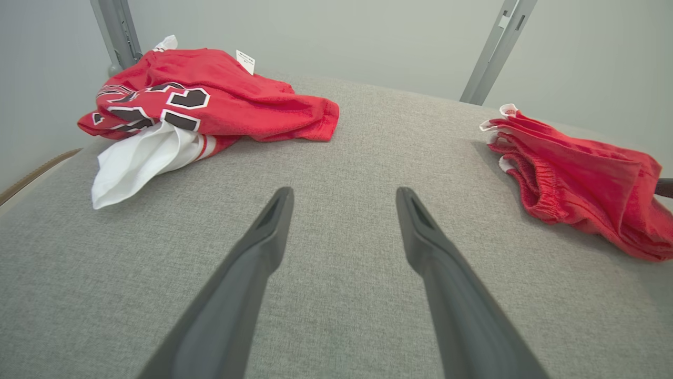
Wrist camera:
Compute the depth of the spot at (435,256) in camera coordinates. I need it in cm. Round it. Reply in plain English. The camera sees the spot at (435,256) at a depth of 7 centimeters.
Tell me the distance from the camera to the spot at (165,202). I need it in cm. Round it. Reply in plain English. Measured from the camera, the spot at (165,202) is 21 centimeters away.
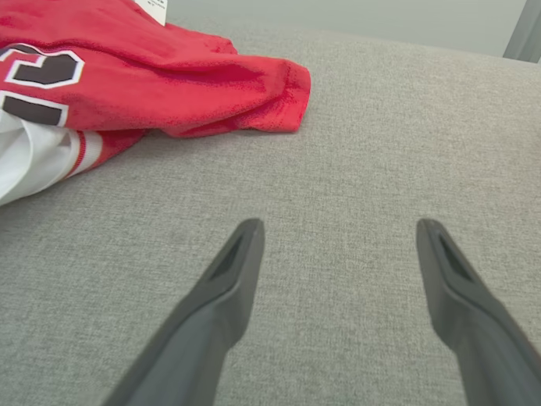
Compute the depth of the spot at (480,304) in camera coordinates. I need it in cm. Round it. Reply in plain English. The camera sees the spot at (480,304) at a depth of 7 centimeters.
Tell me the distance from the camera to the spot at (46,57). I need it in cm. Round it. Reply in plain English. Measured from the camera, the spot at (46,57) is 21 centimeters away.
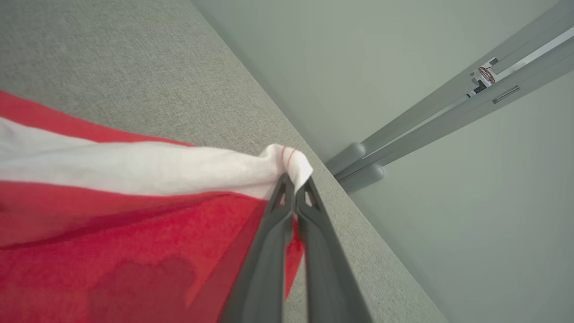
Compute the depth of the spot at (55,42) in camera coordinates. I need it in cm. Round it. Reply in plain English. The camera sees the spot at (55,42) at a depth of 16 centimeters.
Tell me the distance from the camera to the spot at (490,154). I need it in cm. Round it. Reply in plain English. Measured from the camera, the spot at (490,154) is 36 centimeters away.
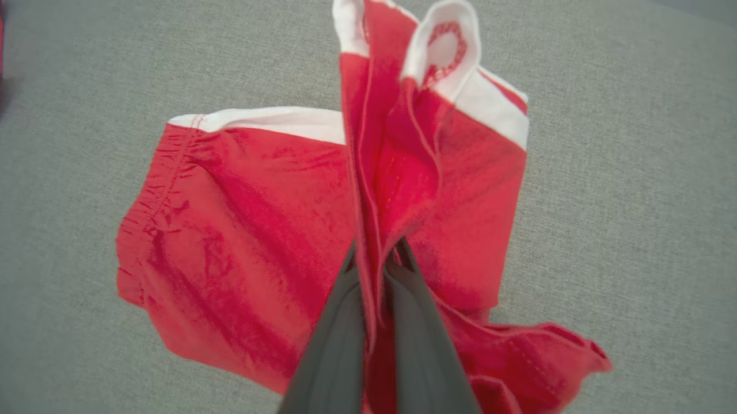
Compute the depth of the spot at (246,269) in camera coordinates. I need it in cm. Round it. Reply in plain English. The camera sees the spot at (246,269) at a depth of 16 centimeters.
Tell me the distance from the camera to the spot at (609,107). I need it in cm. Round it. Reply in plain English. Measured from the camera, the spot at (609,107) is 19 centimeters away.
